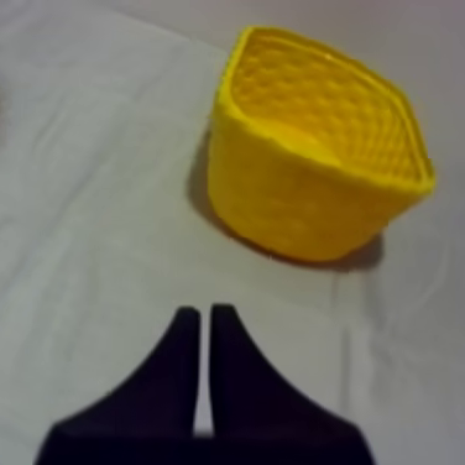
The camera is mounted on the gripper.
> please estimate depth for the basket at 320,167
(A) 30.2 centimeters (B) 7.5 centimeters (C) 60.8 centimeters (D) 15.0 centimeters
A
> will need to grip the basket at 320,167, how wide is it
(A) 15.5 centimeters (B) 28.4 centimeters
A
